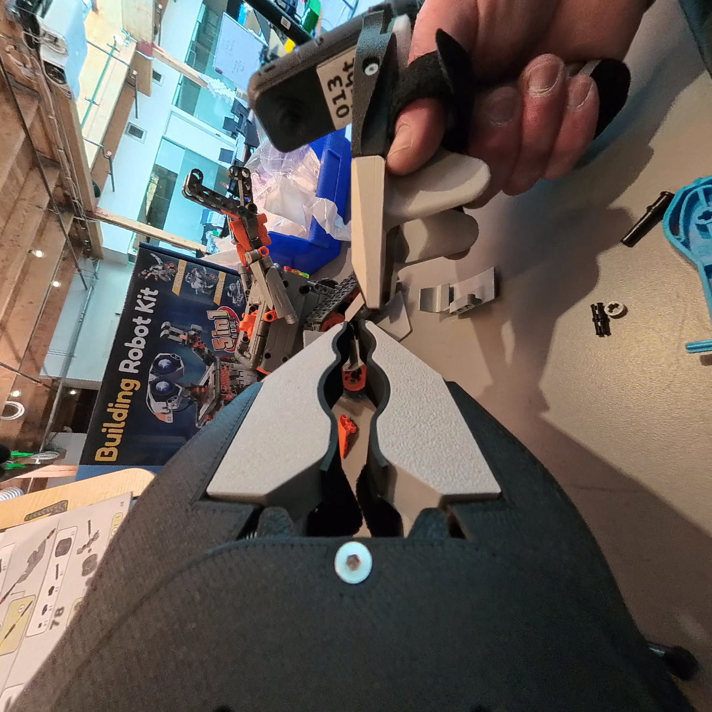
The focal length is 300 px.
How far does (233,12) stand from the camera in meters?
4.28

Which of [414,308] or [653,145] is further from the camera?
[414,308]

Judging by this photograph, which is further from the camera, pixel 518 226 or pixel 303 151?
pixel 303 151

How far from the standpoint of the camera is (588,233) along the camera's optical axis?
165 mm

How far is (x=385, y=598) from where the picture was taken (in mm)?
45

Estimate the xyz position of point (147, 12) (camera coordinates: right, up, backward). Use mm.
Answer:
(-3055, 5017, -4367)

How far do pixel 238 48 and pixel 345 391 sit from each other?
605.3cm

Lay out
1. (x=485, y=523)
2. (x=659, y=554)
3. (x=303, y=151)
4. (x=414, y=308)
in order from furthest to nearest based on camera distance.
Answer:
1. (x=303, y=151)
2. (x=414, y=308)
3. (x=659, y=554)
4. (x=485, y=523)

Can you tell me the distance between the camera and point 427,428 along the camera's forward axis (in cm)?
7.9

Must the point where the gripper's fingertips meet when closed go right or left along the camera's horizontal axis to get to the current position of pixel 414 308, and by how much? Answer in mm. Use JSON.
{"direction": "right", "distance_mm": 53}

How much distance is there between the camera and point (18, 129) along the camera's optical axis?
11.922 feet

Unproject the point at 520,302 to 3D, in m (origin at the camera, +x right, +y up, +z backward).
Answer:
(0.104, 0.034, -0.190)

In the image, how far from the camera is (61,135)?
416.2 centimetres

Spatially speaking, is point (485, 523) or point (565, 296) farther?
point (565, 296)

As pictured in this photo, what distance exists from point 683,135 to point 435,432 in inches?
7.58

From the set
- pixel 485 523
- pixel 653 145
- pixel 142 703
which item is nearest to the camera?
pixel 142 703

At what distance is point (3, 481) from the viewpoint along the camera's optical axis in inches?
162.39

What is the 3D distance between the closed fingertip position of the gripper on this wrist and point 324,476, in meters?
0.09

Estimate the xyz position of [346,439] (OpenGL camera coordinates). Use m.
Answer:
(-0.009, -0.085, -0.302)

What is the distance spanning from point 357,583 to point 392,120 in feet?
0.52

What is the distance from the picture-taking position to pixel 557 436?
0.16 meters

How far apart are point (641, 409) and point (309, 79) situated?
0.828 feet

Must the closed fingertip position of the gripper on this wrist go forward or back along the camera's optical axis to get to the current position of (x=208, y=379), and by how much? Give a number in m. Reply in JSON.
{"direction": "forward", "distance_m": 0.225}

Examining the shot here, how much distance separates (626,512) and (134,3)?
7.34 meters

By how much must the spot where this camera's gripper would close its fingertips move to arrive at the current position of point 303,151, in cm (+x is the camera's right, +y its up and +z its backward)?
(-7.4, 27.1, -26.8)

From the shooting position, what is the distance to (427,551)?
0.05 meters

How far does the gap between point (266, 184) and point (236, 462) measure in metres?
0.41
